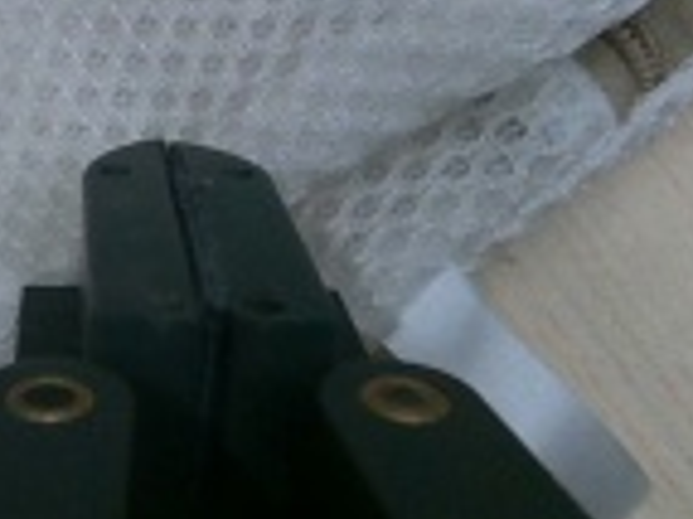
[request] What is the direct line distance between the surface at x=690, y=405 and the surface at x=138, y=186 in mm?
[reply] Around 67 millimeters
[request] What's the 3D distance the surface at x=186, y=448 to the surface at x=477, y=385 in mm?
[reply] Around 43 millimeters
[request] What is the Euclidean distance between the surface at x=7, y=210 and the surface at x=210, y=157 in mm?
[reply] Around 23 millimeters
